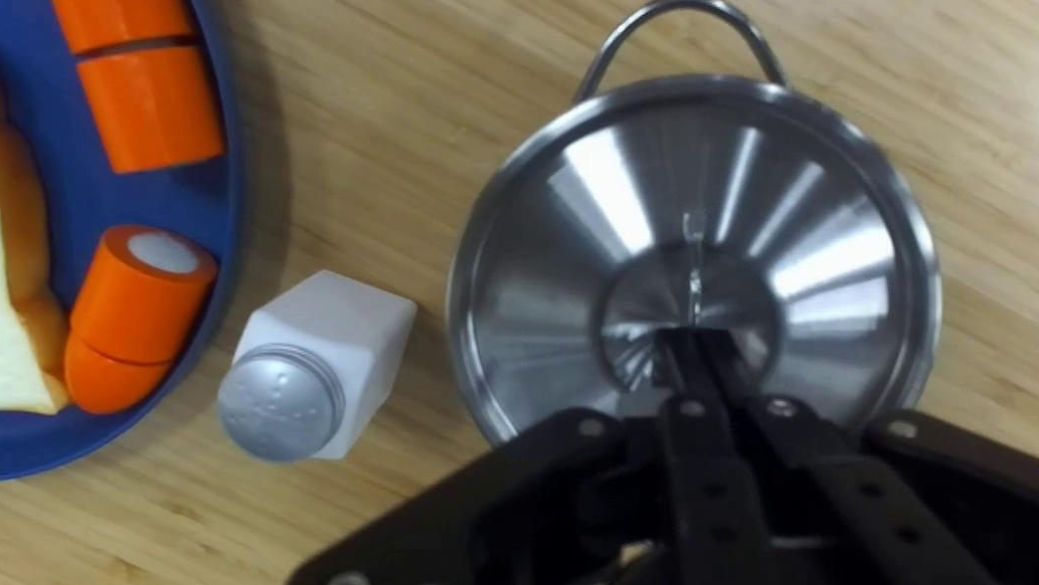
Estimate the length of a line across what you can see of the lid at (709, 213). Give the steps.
True size ~ 11.1 cm
Edges: (466, 226), (916, 202)
Size in pixels = sqrt((916 - 466)**2 + (226 - 202)**2) = 451 px
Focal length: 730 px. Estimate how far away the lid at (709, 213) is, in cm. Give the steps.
Distance from the camera = focal length * true size / size in pixels = 730 * 11.1 / 451 = 18.0 cm
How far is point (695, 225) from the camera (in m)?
0.180
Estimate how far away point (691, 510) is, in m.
0.093
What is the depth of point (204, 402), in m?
0.260
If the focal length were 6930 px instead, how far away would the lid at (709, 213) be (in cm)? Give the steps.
Distance from the camera = focal length * true size / size in pixels = 6930 * 11.1 / 451 = 170.6 cm
